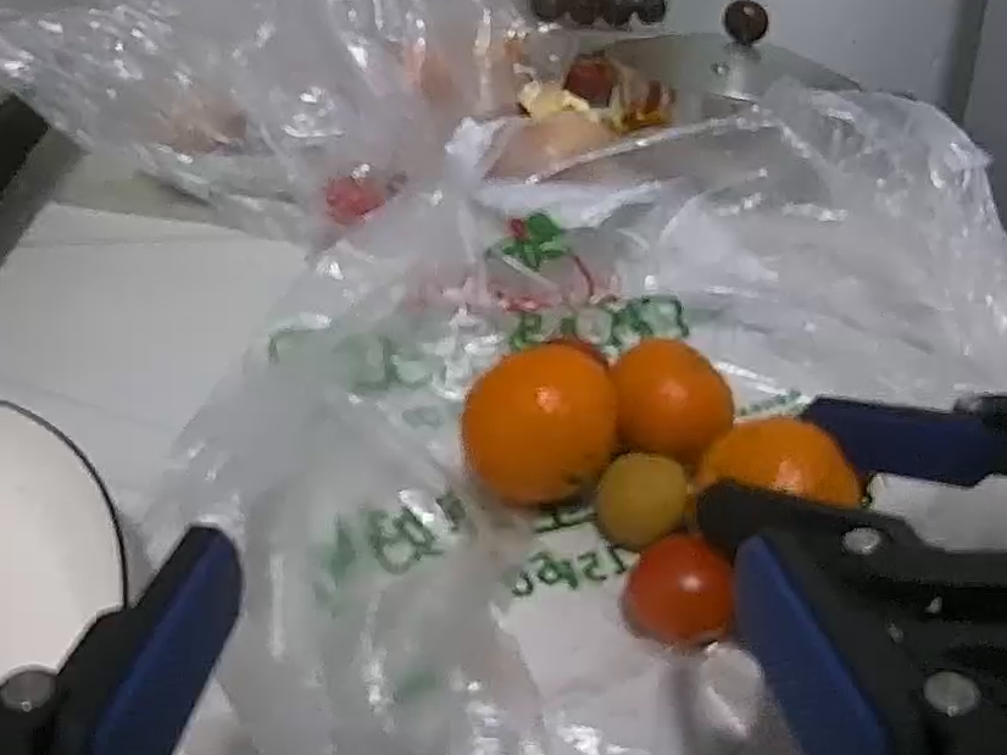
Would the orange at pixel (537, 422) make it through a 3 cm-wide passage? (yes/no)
No
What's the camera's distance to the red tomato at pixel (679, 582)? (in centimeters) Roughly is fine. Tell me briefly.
Roughly 16 cm from the viewpoint.
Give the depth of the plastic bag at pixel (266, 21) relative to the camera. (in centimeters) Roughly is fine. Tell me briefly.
Close to 31 cm.
